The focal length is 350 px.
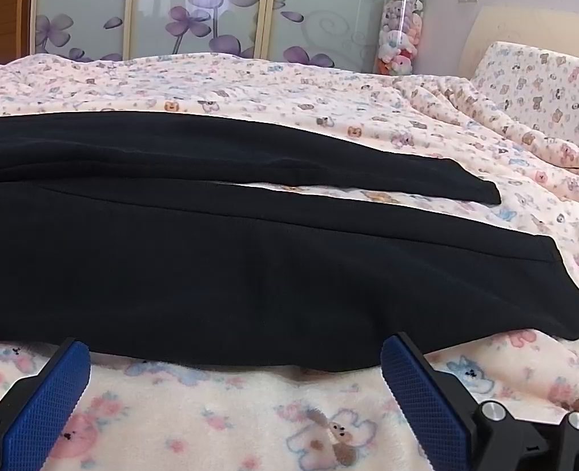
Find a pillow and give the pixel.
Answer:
(556, 94)

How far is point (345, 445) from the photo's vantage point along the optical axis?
12.1 cm

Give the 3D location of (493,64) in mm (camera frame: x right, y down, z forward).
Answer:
(712, -562, 941)

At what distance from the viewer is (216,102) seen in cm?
52.7

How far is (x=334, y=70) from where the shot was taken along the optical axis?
1.084 meters

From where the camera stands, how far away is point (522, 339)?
0.615 ft

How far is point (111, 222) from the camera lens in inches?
8.98

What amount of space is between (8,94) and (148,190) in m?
0.655

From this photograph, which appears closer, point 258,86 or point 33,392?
point 33,392

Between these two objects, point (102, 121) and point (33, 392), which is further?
point (102, 121)

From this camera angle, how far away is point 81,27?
165.4 cm

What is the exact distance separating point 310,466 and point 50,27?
2567 mm

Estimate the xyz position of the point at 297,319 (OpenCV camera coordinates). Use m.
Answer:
(0.005, 0.044, 0.182)

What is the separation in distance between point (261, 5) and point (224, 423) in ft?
7.304

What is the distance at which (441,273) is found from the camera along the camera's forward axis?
233mm

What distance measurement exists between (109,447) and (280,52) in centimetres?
223.6

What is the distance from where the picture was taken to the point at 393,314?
0.193m

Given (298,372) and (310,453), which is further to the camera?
(298,372)
